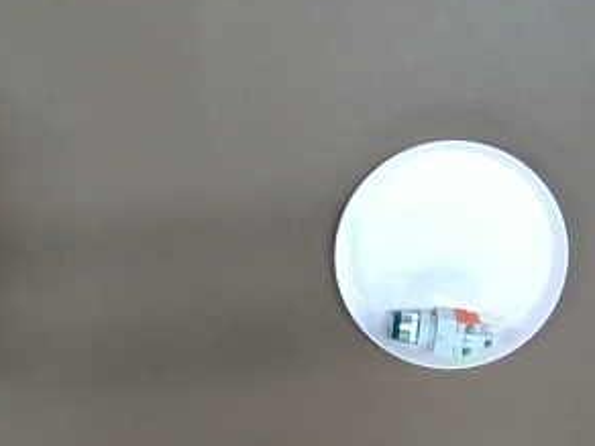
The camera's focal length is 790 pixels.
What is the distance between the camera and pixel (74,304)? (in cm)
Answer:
67.2 cm.
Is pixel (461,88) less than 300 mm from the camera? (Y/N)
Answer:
N.
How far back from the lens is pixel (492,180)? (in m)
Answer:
0.615 m.
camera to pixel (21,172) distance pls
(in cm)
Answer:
65.9 cm.
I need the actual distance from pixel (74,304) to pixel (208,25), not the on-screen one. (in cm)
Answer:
25.7 cm.
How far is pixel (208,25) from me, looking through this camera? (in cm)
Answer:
62.6 cm.
